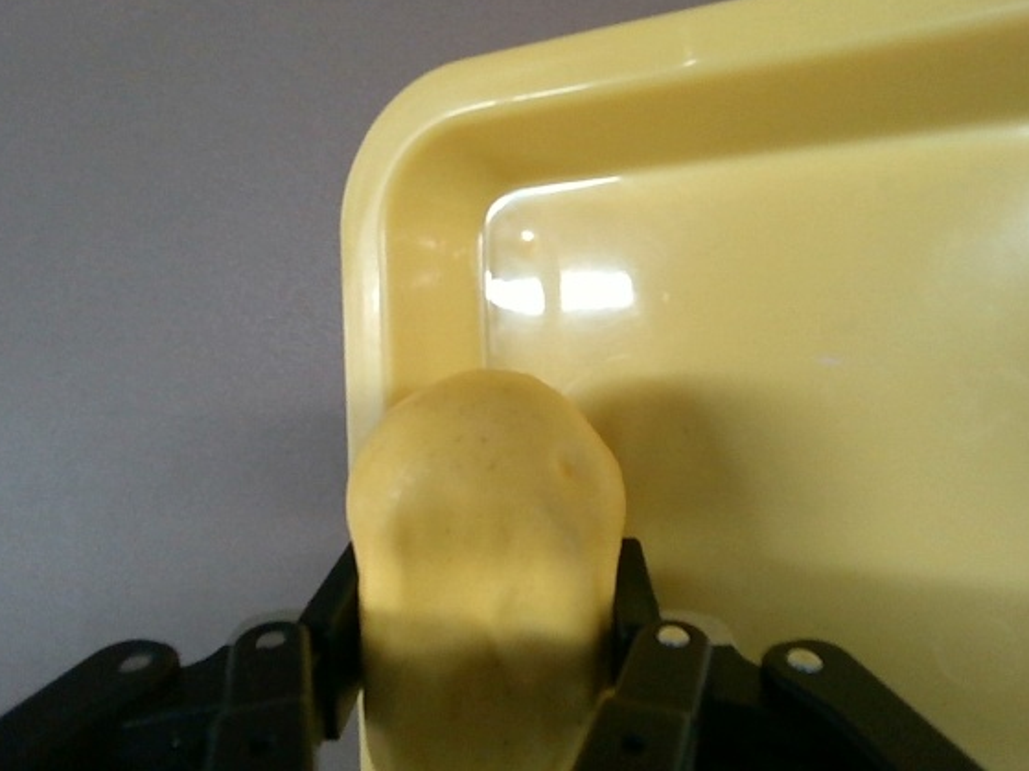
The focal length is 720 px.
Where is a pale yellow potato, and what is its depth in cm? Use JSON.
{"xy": [486, 490], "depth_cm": 12.8}
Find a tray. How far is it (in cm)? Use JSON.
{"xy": [801, 229], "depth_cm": 16.3}
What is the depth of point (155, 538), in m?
0.264
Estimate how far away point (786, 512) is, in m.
0.164
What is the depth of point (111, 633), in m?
0.276
